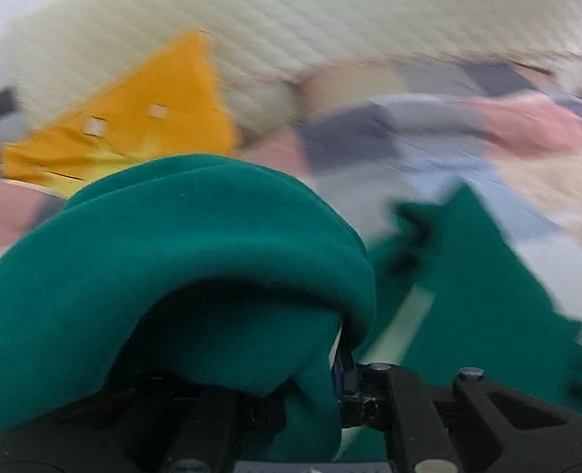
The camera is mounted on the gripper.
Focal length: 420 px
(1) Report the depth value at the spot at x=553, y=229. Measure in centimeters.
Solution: Roughly 51.5 cm
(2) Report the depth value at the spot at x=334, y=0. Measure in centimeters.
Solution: Roughly 91.2 cm
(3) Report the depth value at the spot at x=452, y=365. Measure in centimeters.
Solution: Roughly 25.7 cm
